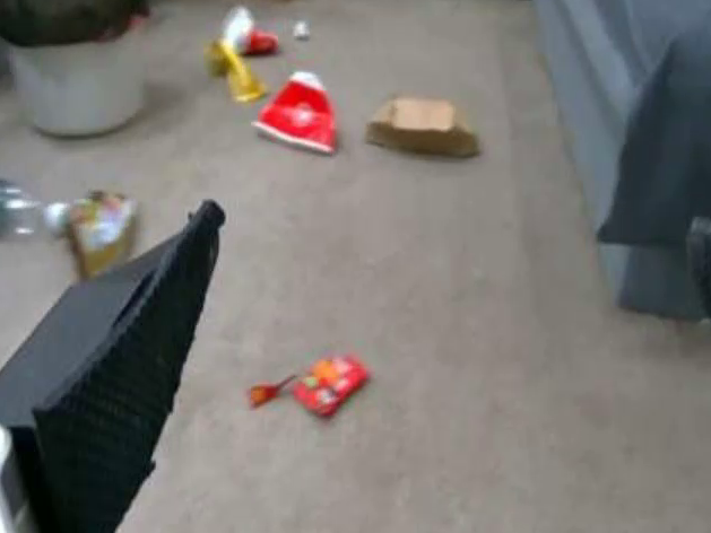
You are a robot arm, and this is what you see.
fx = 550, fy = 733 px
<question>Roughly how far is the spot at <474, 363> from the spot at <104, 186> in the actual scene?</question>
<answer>Around 628 millimetres.</answer>
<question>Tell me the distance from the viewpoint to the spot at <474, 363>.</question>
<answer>Somewhere near 627 millimetres.</answer>
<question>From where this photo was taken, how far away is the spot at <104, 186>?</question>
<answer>Around 914 millimetres.</answer>
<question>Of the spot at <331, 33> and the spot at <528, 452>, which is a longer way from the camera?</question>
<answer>The spot at <331, 33>, it's more distant.</answer>
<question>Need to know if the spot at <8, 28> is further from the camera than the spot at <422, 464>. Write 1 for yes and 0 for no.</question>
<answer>1</answer>
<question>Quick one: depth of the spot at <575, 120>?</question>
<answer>The camera is 915 millimetres from the spot at <575, 120>.</answer>
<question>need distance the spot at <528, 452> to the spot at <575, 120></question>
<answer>Best guess: 543 millimetres.</answer>
